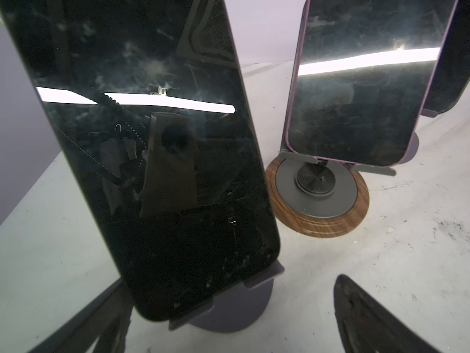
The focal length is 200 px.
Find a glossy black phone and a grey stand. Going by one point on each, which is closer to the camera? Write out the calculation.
Glossy black phone: at (132, 66), depth ≈ 7.1 cm
Grey stand: at (235, 308), depth ≈ 13.7 cm
Compare the depths: 7.1 < 13.7
Closer: glossy black phone
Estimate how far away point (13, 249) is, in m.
0.179
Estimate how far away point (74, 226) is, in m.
0.189
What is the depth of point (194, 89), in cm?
7.7
